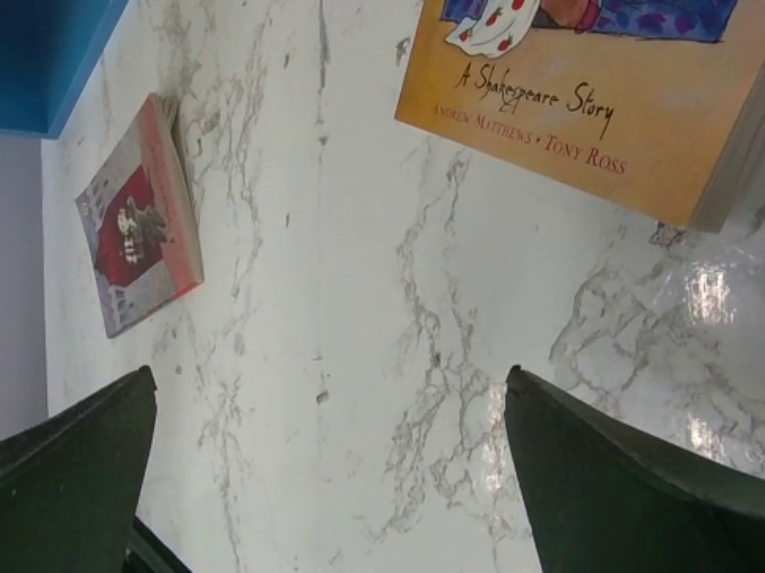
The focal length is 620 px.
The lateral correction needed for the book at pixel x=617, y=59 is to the right.
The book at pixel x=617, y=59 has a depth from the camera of 15.2 centimeters.
